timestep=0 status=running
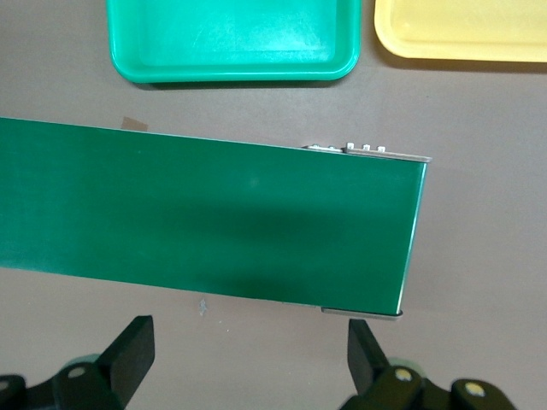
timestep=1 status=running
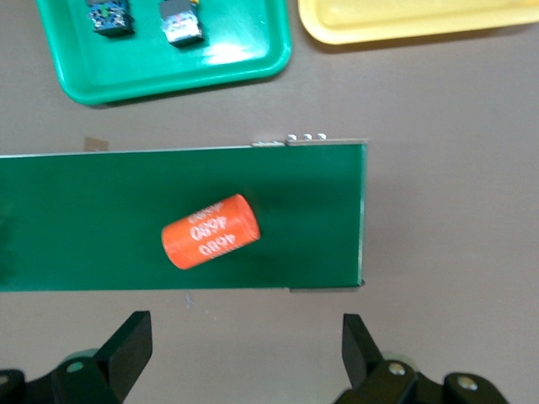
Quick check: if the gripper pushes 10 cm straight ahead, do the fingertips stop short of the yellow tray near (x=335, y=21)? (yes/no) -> Yes
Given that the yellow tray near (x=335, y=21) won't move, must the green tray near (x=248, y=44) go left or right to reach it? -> right
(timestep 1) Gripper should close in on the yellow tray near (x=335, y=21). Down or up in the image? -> up
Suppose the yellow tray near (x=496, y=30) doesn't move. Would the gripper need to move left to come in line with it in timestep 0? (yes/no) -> No
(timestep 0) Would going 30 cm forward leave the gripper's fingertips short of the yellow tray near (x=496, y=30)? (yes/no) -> No
